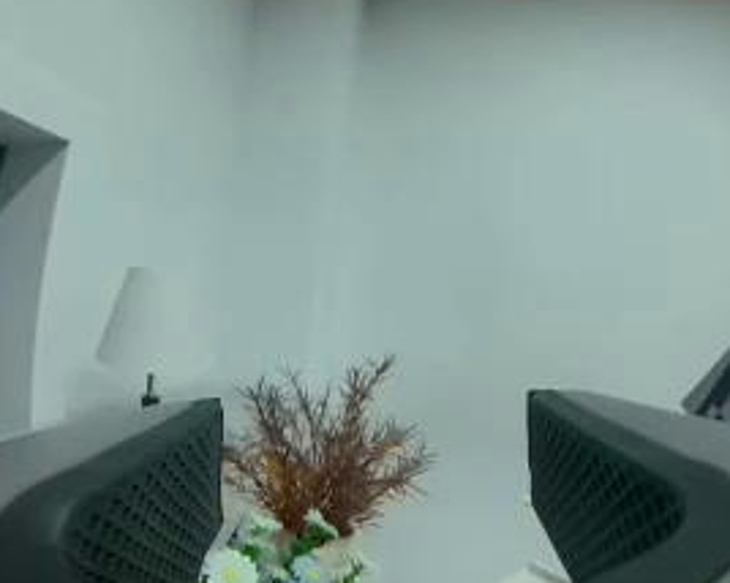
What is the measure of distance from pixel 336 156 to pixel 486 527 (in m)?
1.036

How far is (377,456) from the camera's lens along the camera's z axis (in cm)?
45.5

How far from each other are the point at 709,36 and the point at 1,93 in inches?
82.88

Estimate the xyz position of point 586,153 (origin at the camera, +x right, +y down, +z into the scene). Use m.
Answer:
(0.738, -0.423, 1.198)

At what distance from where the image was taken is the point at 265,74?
1.241m

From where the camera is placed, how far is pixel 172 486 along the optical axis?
2.90 inches

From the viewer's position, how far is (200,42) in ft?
3.360

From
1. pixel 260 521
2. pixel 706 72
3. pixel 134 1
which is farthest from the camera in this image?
pixel 706 72

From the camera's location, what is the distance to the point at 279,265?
1221mm

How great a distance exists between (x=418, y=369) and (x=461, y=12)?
1.298 meters

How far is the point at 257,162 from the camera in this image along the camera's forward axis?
124.1cm

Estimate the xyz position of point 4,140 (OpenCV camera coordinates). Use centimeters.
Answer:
(-82.6, -29.2, 71.1)

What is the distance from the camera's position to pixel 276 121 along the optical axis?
1.227 metres

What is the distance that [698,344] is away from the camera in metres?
1.136

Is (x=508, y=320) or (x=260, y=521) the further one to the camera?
(x=508, y=320)

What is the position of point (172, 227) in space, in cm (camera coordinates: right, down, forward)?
(-52.7, -15.8, 106.1)

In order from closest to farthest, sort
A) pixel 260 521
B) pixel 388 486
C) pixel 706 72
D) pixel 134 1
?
pixel 260 521, pixel 388 486, pixel 134 1, pixel 706 72

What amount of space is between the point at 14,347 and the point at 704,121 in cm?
205.5

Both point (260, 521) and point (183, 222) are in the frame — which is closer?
point (260, 521)

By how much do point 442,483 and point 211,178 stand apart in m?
1.021

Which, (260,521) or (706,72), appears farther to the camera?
(706,72)

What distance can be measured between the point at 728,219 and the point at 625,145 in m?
0.439

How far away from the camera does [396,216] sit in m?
1.352
